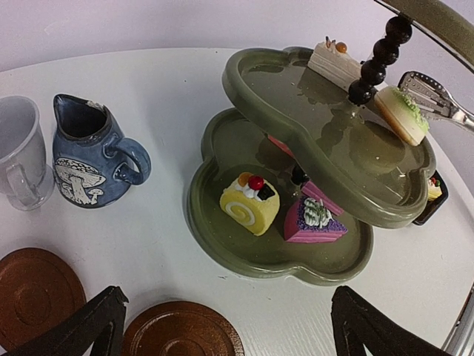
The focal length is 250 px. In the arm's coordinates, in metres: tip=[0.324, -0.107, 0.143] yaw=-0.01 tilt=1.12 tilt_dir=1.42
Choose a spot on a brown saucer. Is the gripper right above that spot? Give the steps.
Brown saucer: pixel (173, 328)
Spot straight below the gripper: (188, 323)
Error right in the image ≈ -0.013 m
Error up in the image ≈ -0.006 m
Image right, in the arm's axes = (cos(yaw), sin(yaw)) = (cos(-0.01), sin(-0.01)) = (1.000, -0.010)
Image up, in the arm's axes = (-sin(yaw), cos(yaw)) = (0.010, 1.000)
Move = error right · image right + error up · image up = -0.013 · (1.000, -0.010) + (-0.006) · (0.010, 1.000) = (-0.013, -0.006) m
Target = tip + move = (0.324, -0.107) + (-0.013, -0.006) = (0.311, -0.113) m
Distance to move = √((-0.013)² + (-0.006)²) = 0.014 m
Lined up (within 0.02 m)? 0.014 < 0.02, so yes
